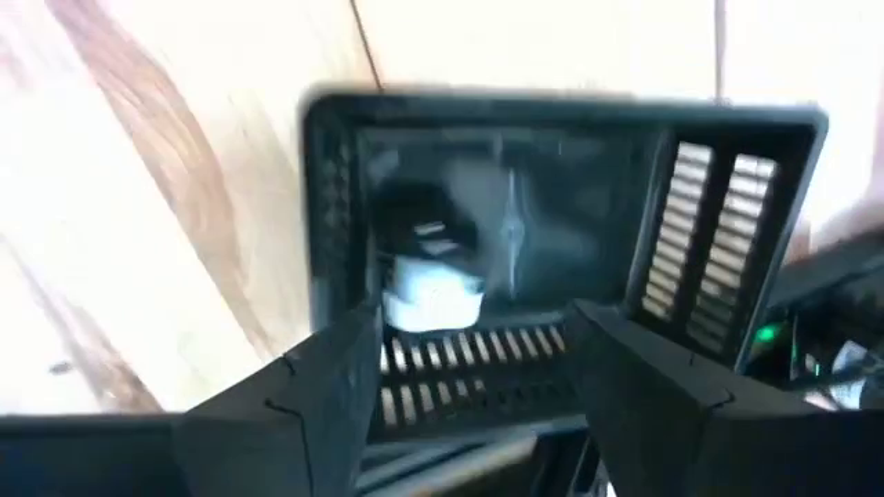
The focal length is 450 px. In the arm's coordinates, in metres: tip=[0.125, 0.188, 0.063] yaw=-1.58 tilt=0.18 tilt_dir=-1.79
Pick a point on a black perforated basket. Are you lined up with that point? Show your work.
Black perforated basket: at (554, 249)
Going straight down, the gripper lands at: (442, 235)
Offset right in the picture ≈ 0.052 m
Offset up in the picture ≈ -0.017 m
Picture right, in the arm's axes = (cos(yaw), sin(yaw)) = (cos(-1.58), sin(-1.58)) = (-0.009, -1.000)
Picture up, in the arm's axes = (-sin(yaw), cos(yaw)) = (1.000, -0.009)
Move = offset right × picture right + offset up × picture up = 0.052 × (-0.009, -1.000) + (-0.017) × (1.000, -0.009) = (-0.017, -0.052) m
Goal = tip + move = (0.125, 0.188) + (-0.017, -0.052) = (0.108, 0.136) m
Length of the move = √((-0.017)² + (-0.052)²) = 0.055 m
Lined up (within 0.02 m)? 0.055 ≥ 0.02, so no
